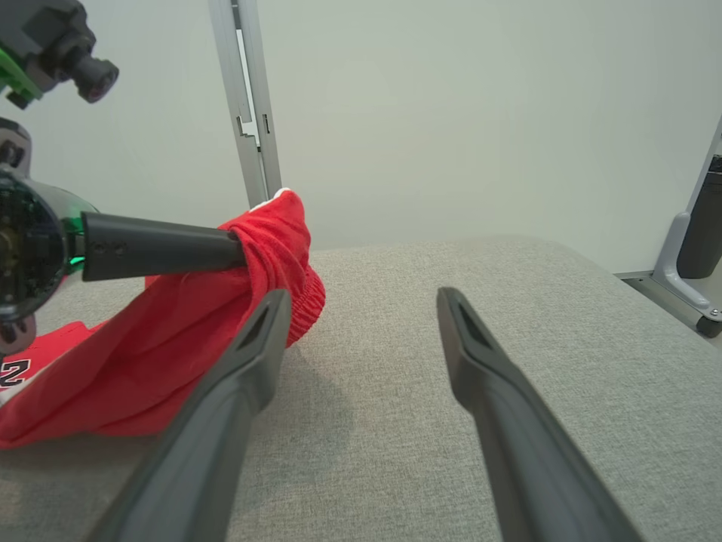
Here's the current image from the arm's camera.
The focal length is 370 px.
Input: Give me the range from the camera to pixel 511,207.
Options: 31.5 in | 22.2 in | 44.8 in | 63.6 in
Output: 31.5 in
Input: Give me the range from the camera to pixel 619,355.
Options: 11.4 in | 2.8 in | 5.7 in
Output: 11.4 in
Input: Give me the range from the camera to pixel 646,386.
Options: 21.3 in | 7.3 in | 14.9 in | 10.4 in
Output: 10.4 in
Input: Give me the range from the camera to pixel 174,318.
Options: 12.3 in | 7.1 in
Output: 7.1 in
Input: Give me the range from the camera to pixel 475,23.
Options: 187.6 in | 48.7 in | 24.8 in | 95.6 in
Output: 24.8 in
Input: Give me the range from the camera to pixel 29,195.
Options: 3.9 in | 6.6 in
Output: 3.9 in
